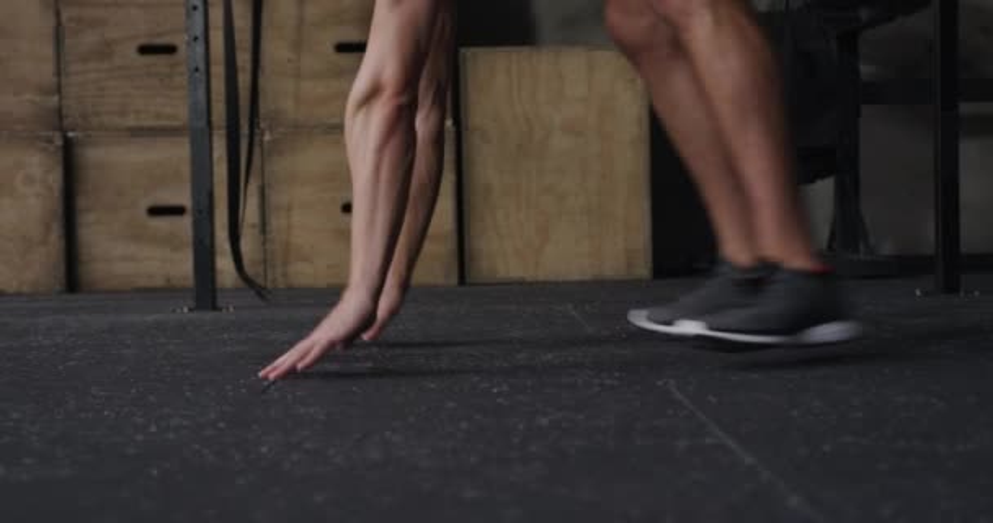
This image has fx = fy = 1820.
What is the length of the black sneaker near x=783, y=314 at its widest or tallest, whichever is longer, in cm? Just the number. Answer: 27
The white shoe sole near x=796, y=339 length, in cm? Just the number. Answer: 30
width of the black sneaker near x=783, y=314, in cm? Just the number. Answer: 12
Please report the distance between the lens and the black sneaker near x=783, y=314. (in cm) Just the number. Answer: 288
